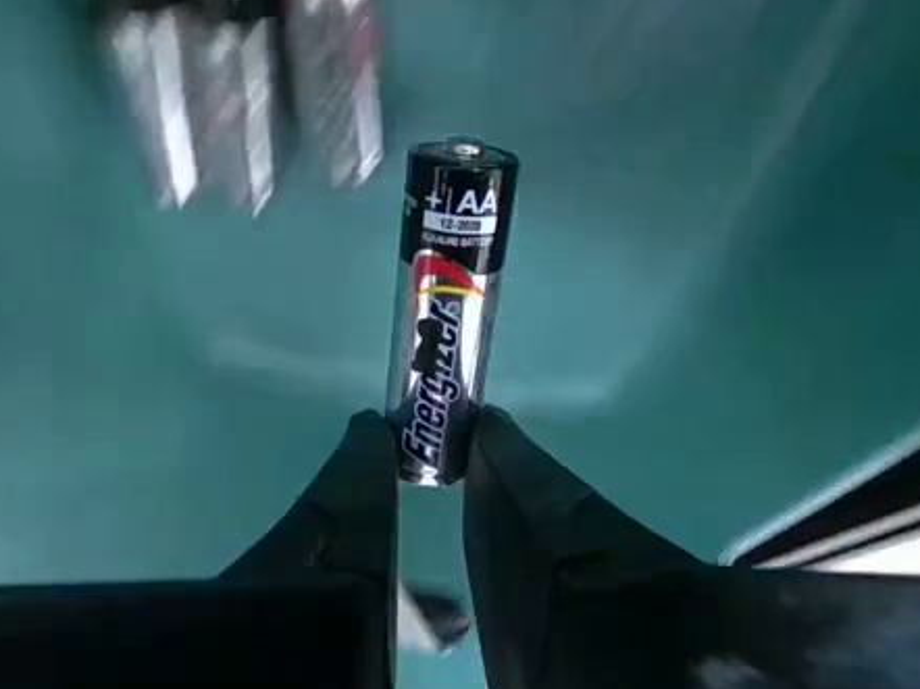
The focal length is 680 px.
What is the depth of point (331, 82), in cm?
11.3
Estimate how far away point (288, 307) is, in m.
0.16
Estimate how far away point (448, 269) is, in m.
0.09
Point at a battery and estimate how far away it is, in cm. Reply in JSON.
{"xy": [461, 169], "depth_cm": 8.3}
